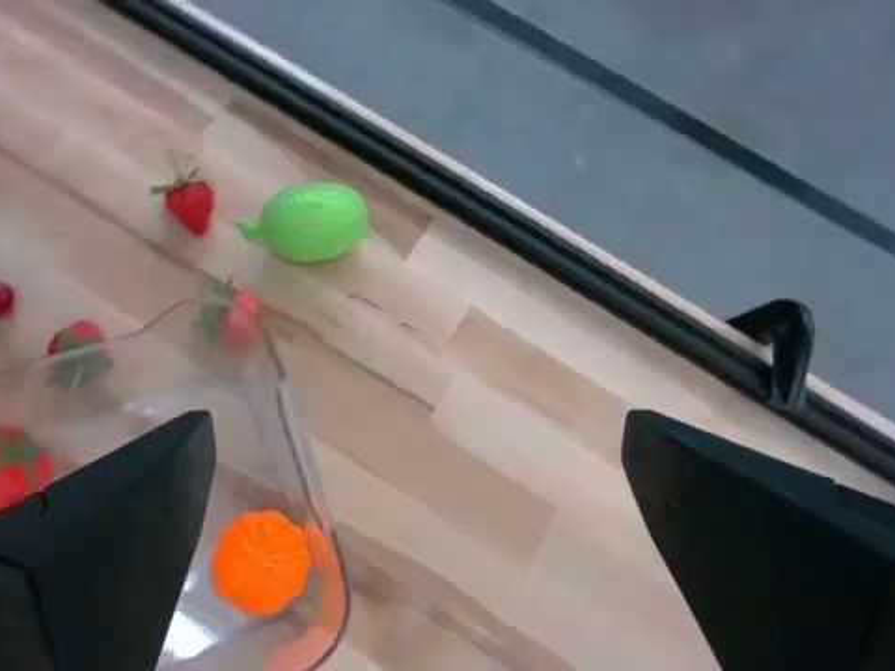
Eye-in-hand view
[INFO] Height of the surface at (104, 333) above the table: 0.0 inches.
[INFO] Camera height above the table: 14.8 inches.
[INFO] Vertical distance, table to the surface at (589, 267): 0.6 inches.
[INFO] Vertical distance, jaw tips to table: 10.6 inches.
